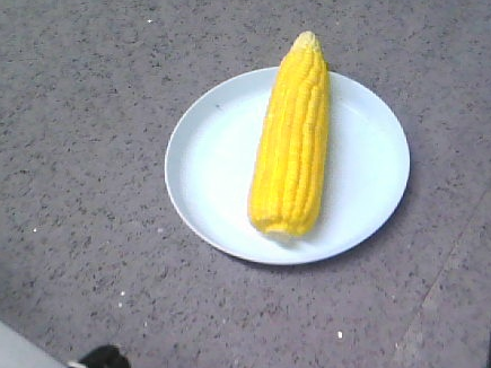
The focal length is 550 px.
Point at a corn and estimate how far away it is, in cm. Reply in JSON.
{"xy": [287, 185], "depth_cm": 37.5}
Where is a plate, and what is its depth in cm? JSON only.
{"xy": [213, 140], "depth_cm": 44.6}
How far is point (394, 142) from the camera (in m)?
0.429
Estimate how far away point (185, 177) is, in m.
0.425
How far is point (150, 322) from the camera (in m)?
0.377
